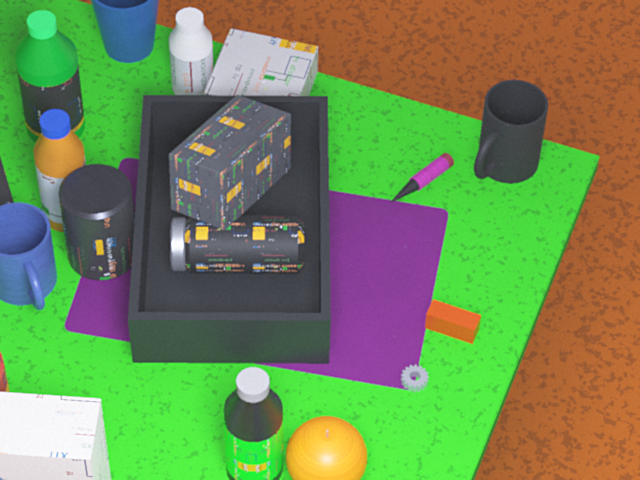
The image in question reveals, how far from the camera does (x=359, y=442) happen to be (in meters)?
1.83

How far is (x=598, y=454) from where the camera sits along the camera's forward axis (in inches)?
107.45

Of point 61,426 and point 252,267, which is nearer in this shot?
point 61,426

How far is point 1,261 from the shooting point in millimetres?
1942

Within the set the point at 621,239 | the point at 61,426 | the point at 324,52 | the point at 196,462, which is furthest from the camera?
the point at 324,52

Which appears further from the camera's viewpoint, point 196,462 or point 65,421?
point 196,462

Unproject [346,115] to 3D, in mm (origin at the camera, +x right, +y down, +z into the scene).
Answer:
(30, -140, 2169)

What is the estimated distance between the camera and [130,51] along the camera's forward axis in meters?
2.19

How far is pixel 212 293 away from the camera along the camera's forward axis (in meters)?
2.01

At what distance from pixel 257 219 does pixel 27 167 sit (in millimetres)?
289

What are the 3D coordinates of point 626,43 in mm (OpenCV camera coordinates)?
(515, -330, 3231)

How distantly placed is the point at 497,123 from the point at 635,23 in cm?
128.8

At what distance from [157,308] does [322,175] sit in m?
0.22

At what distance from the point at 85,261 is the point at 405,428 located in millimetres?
375

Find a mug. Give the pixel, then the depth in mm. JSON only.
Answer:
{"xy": [31, 267], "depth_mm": 1938}

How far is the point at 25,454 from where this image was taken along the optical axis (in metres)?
1.69

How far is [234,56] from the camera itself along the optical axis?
2.16 meters

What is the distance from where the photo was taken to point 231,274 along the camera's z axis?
2.02 meters
